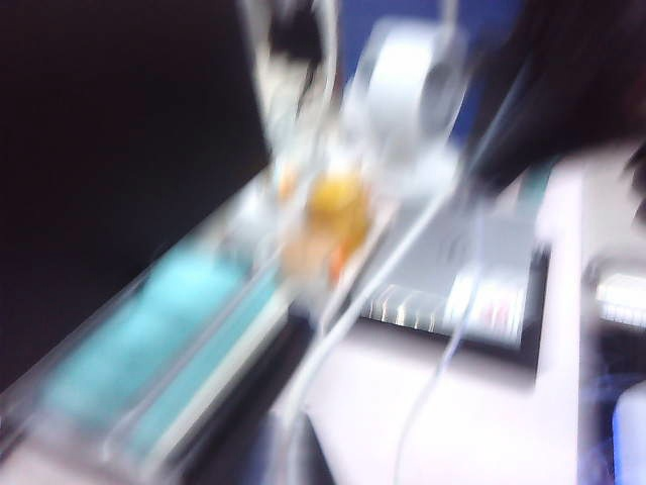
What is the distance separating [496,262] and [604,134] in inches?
19.46

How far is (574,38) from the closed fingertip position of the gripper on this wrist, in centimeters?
19.4

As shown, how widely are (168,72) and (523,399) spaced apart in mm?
486

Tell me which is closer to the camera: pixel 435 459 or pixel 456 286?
pixel 435 459

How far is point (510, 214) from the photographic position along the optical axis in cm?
76.2

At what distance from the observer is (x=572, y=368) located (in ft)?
1.733

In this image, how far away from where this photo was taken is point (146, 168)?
0.405m

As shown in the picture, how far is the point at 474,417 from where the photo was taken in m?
0.488

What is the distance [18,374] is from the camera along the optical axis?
0.339 meters

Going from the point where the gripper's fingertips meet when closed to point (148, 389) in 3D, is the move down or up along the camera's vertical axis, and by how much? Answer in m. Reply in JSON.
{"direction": "down", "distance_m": 0.099}

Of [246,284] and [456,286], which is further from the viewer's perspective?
[456,286]

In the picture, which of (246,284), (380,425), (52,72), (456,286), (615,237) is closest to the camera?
(52,72)

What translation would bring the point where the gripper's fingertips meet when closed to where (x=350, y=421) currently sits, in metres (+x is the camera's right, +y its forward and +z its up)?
(0.030, 0.402, -0.154)

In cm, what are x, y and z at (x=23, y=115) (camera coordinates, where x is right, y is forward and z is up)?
(-20.5, 30.6, 8.5)

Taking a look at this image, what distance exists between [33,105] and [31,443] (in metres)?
0.391

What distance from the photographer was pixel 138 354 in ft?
1.544

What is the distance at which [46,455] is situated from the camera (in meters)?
0.493

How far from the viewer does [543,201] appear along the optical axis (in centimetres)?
78.8

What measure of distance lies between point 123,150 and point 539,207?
65.3 centimetres

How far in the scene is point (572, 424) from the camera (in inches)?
18.57

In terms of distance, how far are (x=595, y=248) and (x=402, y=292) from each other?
1.031 ft

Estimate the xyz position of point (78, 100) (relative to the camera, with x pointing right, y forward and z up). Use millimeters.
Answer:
(-186, 339, 105)

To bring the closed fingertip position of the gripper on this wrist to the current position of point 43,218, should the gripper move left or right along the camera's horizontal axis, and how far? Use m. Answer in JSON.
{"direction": "left", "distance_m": 0.197}

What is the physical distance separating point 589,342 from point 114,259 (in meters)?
0.533

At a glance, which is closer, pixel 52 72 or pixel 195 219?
pixel 52 72

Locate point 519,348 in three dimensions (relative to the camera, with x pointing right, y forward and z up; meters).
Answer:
(0.227, 0.557, -0.126)

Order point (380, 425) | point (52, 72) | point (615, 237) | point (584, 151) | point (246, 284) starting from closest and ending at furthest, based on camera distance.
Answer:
point (584, 151), point (52, 72), point (380, 425), point (246, 284), point (615, 237)
